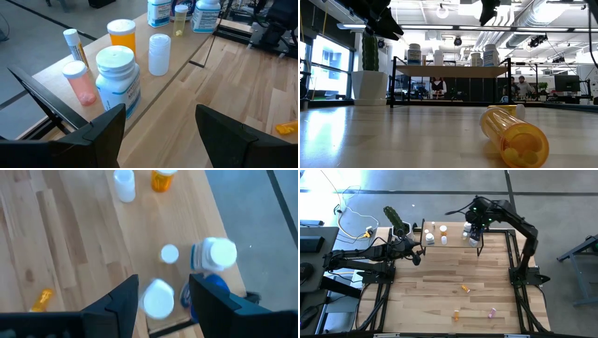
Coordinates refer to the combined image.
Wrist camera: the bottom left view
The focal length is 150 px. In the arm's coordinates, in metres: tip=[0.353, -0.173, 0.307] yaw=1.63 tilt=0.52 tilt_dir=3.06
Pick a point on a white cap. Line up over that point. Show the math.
White cap: at (158, 298)
Where the gripper would land: (150, 278)
Offset right in the picture ≈ 0.005 m
Offset up in the picture ≈ -0.023 m
Picture right, in the arm's axes = (cos(yaw), sin(yaw)) = (cos(1.63), sin(1.63)) = (-0.059, 0.998)
Picture up, in the arm's axes = (-sin(yaw), cos(yaw)) = (-0.998, -0.059)
Move = offset right × picture right + offset up × picture up = 0.005 × (-0.059, 0.998) + (-0.023) × (-0.998, -0.059) = (0.023, 0.006) m
Target = tip + move = (0.353, -0.173) + (0.023, 0.006) = (0.376, -0.167) m
Distance to move = √(0.023² + 0.006²) = 0.024 m
Lined up to begin with (within 0.02 m)? 0.024 ≥ 0.02, so no
